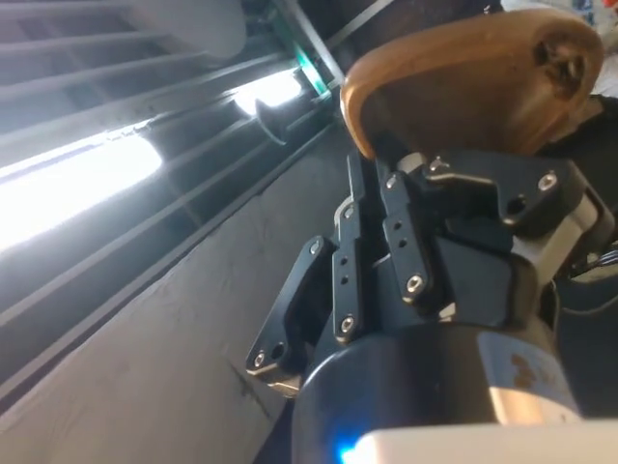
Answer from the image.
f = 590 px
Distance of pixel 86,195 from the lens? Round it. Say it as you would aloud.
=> Two hundred twenty centimetres
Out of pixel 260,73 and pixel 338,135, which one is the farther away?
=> Pixel 338,135
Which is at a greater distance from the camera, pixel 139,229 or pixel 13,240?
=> Pixel 139,229
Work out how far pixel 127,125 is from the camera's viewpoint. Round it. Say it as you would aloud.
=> Two hundred fifty-five centimetres
